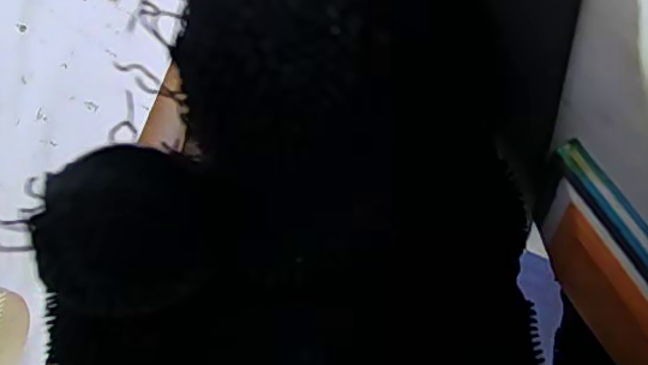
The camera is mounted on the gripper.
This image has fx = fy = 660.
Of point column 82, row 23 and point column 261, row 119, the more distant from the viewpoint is point column 82, row 23.
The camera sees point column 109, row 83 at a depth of 40.3 cm.
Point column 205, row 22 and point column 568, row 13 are 4.3 cm apart.
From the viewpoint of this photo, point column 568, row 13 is 7.6 cm away.
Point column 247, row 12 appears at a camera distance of 7.6 cm.
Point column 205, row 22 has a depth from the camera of 7.8 cm.
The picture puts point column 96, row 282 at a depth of 8.3 cm.
